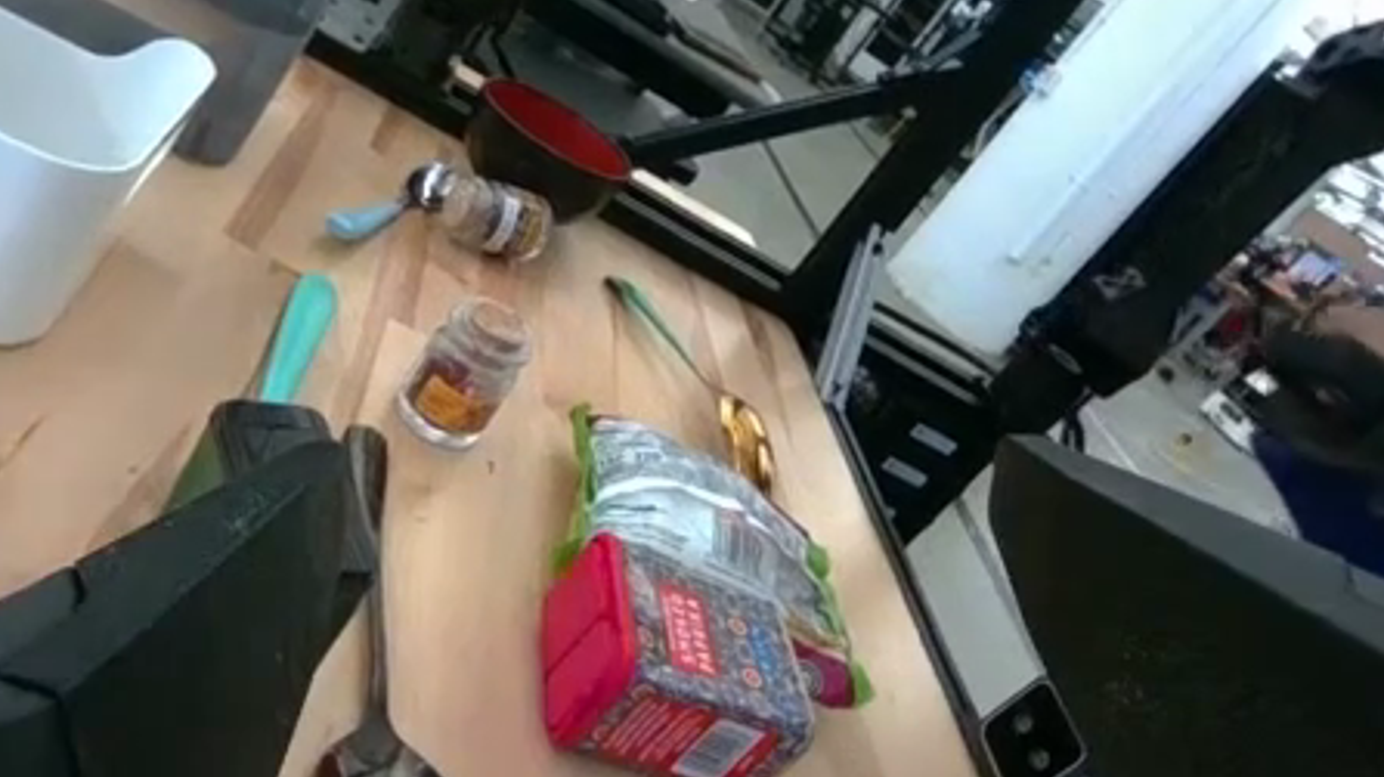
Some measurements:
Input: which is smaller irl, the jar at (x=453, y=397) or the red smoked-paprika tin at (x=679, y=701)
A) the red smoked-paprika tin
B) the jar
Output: B) the jar
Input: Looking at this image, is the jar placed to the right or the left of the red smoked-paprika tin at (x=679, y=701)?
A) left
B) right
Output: A) left
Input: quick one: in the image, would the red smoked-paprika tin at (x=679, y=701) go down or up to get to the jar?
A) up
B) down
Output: A) up
